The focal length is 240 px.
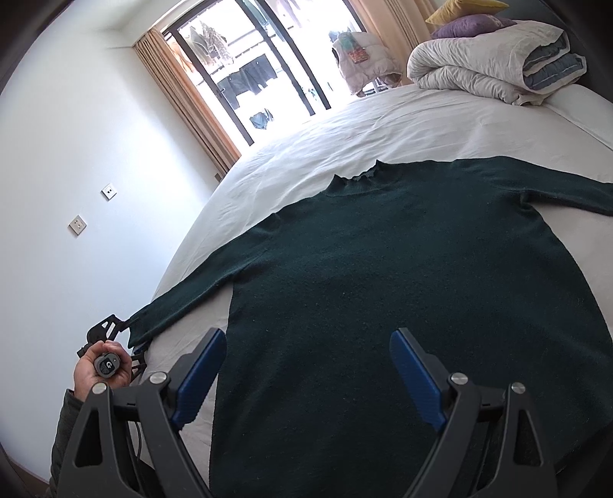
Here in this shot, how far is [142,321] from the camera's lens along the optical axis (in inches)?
18.28

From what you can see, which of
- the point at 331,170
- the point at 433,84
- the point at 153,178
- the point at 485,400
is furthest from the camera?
the point at 153,178

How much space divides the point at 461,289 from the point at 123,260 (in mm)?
1531

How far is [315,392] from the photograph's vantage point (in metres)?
0.205

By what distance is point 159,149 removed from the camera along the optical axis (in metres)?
1.526

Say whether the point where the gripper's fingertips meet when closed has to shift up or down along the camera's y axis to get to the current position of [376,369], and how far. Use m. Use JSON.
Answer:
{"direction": "down", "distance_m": 0.061}

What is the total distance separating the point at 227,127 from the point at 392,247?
2630 millimetres

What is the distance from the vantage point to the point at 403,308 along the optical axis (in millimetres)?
231

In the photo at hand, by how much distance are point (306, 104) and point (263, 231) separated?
232.1cm

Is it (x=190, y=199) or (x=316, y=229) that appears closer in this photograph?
(x=316, y=229)

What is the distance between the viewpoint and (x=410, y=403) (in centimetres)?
16.2

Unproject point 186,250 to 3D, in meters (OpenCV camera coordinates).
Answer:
(-0.345, -0.041, 0.606)

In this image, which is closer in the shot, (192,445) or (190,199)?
(192,445)

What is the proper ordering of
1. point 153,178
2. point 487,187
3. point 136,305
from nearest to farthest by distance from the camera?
1. point 487,187
2. point 136,305
3. point 153,178

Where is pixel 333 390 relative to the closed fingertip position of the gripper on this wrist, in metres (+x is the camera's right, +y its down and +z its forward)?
(0.023, 0.082, 0.071)

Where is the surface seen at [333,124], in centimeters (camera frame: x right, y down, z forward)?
(11.7, -63.6, 92.4)

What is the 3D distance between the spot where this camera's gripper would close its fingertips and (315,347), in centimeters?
12.6

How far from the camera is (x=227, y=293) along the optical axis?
0.388 m

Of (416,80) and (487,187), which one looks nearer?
(487,187)

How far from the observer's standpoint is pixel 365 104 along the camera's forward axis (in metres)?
1.032

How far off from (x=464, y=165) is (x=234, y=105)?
2731mm

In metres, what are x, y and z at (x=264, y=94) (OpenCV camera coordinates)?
(-0.490, -1.917, 2.091)

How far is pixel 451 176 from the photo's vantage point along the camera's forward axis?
32.8cm

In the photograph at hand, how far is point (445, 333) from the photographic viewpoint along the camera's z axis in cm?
19.0

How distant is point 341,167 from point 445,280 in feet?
1.352

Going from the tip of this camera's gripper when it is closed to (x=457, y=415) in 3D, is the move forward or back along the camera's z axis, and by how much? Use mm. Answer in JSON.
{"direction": "back", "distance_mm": 77}

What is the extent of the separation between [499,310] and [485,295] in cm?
2.4
